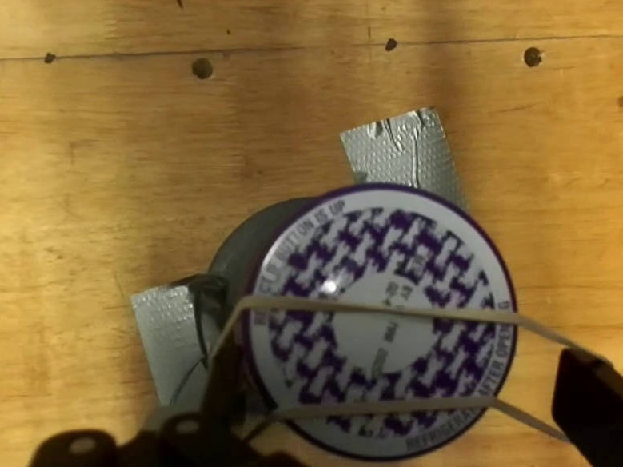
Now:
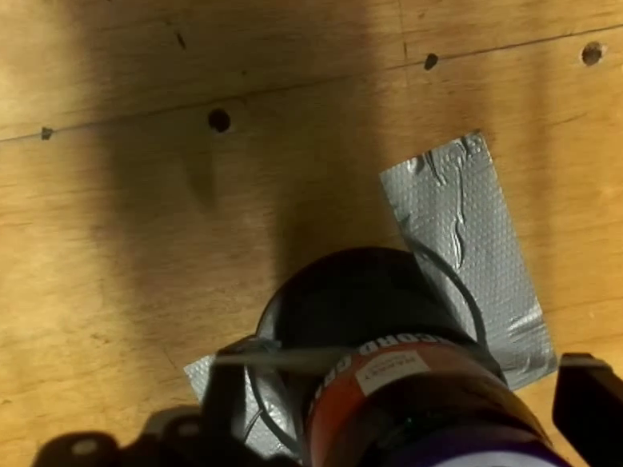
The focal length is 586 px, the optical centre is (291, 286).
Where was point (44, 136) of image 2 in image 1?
[47, 60]
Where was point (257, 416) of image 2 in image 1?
[197, 361]
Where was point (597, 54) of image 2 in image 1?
[537, 59]
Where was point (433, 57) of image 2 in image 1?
[393, 42]
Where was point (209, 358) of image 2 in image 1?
[157, 290]
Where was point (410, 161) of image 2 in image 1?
[370, 126]
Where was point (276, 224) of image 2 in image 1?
[241, 165]
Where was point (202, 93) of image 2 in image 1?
[190, 44]
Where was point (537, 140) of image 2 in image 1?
[486, 122]
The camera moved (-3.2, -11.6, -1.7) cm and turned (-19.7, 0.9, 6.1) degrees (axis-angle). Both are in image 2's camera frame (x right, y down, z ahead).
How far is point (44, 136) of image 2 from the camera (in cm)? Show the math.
Match in image 1: (47, 60)
Lens distortion: small
Corrected for the turn = (47, 60) rotated by (19.7, -0.9, -6.1) degrees = (-60, -184)
Shift in y = -184 − 136 = -320 px
Pixels from centre = -184 − 286 = -470 px
Depth = (focal length × move down − pixels from centre × move ahead) / shift = (586 × (-11.6) − (-470) × (-1.7)) / (-320) = (-6797.6 − 799) / (-320) = -7596.6 / (-320) = 23.7 cm
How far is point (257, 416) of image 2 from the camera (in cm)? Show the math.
Match in image 1: (197, 361)
Lens distortion: small
Corrected for the turn = (197, 361) rotated by (19.7, -0.9, -6.1) degrees = (184, 168)
Shift in y = 168 − 416 = -248 px
Pixels from centre = 168 − 286 = -118 px
Depth = (focal length × move down − pixels from centre × move ahead) / shift = (586 × (-11.6) − (-118) × (-1.7)) / (-248) = (-6797.6 − 200.6) / (-248) = -6998.2 / (-248) = 28.2 cm
